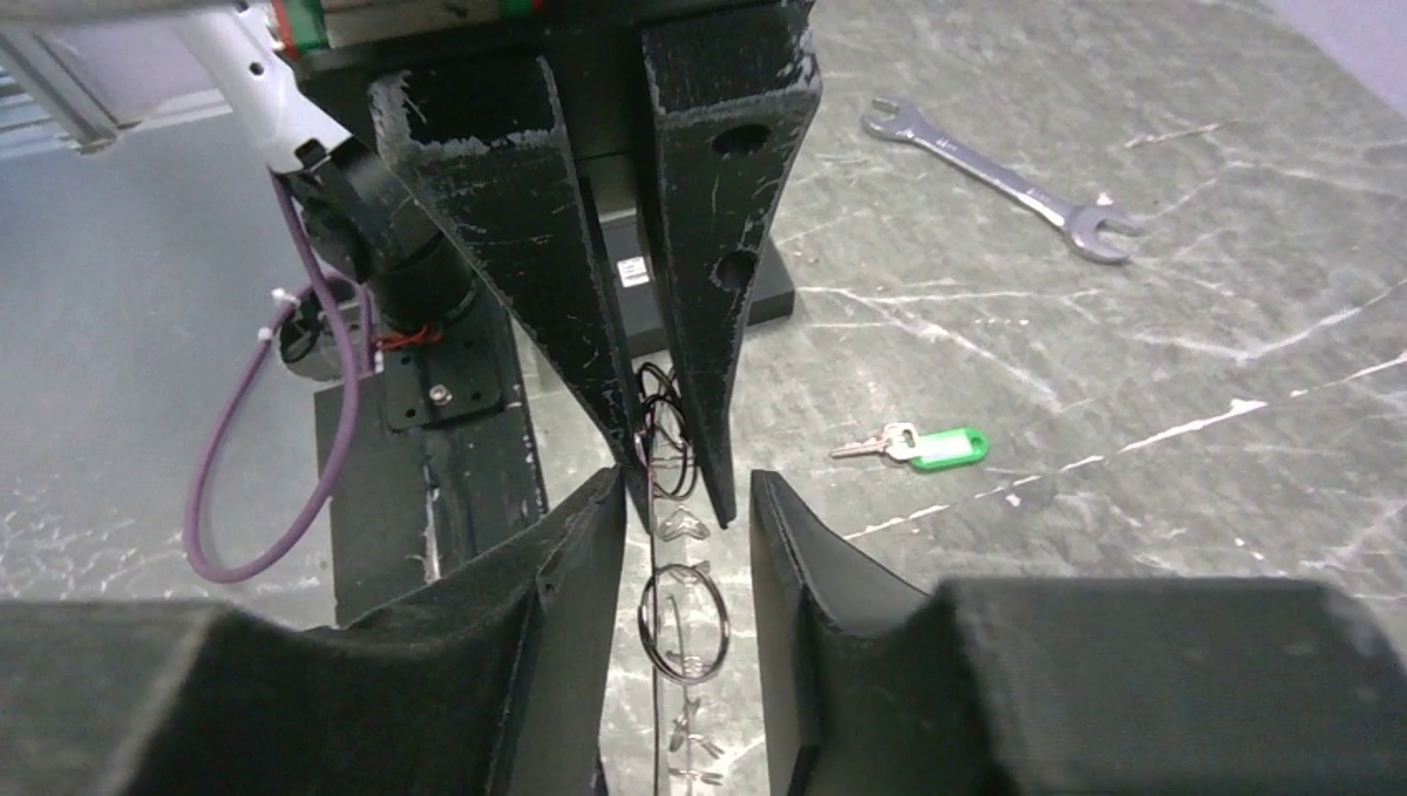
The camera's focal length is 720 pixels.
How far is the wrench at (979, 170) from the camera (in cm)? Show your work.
Physical size ≈ 18.9 cm
Endpoints: (874, 116), (1098, 232)
Size in pixels = √((1098 - 874)² + (232 - 116)²) = 252 px
Distance = focal length · physical size / size in pixels = 720 · 18.9 / 252 = 54.0 cm
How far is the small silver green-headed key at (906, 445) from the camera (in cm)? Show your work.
Physical size ≈ 7.8 cm
Endpoints: (854, 443), (988, 450)
Size in pixels = √((988 - 854)² + (450 - 443)²) = 134 px
Distance = focal length · physical size / size in pixels = 720 · 7.8 / 134 = 41.9 cm
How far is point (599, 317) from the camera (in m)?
0.124
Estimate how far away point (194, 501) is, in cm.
41.4
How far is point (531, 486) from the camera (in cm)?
41.9
